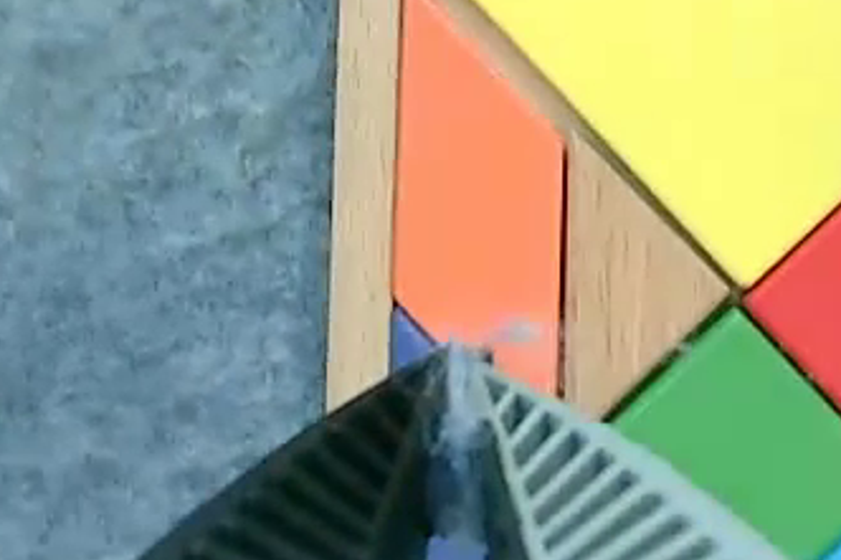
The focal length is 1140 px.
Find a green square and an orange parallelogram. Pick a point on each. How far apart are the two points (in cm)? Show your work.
Green square: pixel (748, 442), depth ~ 17.0 cm
Orange parallelogram: pixel (477, 188), depth ~ 17.7 cm
Gap across the image ~ 5.5 cm
Depth gap = 17.7 - 17.0 = 0.7 cm
Distance = sqrt(gap across the image**2 + depth gap**2) = sqrt(5.5**2 + 0.7**2) = 5.5 cm
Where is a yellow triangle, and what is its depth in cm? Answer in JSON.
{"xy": [758, 62], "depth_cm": 17.3}
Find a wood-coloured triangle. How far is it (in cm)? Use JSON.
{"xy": [626, 274], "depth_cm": 17.6}
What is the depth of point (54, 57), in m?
0.187
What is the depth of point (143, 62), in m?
0.187
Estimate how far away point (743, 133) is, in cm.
17.3
